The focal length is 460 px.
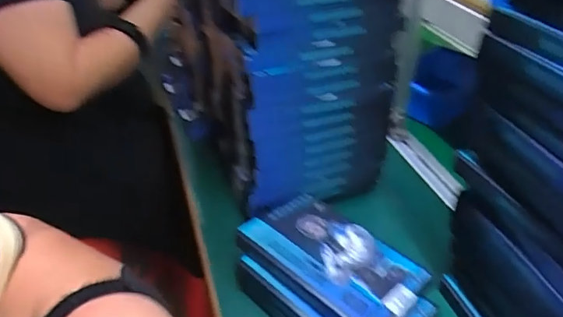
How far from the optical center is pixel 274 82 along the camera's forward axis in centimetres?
44.2

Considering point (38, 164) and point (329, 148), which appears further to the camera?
point (38, 164)

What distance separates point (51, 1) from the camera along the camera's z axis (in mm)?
685

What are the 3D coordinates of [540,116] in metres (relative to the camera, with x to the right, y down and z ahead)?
(0.179, -0.029, 0.299)

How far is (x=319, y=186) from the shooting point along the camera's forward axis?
51.9cm

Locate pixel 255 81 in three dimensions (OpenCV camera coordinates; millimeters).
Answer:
(-22, -71, 431)

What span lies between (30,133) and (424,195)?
0.610m

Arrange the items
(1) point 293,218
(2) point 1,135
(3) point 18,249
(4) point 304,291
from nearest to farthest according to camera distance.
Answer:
(3) point 18,249
(4) point 304,291
(1) point 293,218
(2) point 1,135

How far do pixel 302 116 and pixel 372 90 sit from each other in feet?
0.269

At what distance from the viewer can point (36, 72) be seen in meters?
0.720

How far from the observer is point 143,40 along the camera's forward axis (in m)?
0.778

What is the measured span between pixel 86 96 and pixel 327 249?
20.03 inches

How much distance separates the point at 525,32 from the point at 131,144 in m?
0.652

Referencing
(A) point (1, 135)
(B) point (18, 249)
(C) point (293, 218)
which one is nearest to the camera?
(B) point (18, 249)

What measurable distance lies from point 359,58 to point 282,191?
0.542ft

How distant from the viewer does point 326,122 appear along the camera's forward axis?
482mm

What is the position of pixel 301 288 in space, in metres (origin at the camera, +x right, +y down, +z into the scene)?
(0.019, 0.112, 0.401)

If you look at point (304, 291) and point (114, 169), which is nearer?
point (304, 291)

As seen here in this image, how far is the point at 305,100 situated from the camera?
464 mm

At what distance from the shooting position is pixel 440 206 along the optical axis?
1.726 feet

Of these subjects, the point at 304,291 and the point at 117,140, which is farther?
the point at 117,140

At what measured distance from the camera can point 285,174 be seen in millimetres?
497

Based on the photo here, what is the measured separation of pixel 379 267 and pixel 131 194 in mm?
538
